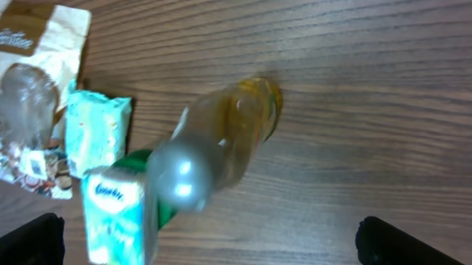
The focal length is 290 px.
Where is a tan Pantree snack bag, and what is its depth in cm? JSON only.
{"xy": [30, 34], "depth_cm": 31.0}
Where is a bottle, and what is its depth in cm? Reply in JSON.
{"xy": [198, 162], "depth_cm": 11.9}
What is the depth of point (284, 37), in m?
0.25
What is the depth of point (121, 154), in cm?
32.0
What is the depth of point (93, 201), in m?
0.22
